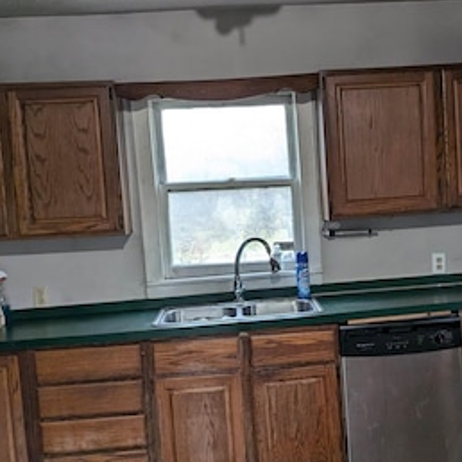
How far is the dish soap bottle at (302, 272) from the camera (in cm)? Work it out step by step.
Endpoints: (301, 250), (304, 299)
True span ≈ 25.5 cm
Span in pixels = sqrt((304 - 301)^2 + (299 - 250)^2) = 49 px
Focal length ≈ 810 px
Depth = focal length * true span / span in pixels = 810 * 25.5 / 49 = 421.5 cm
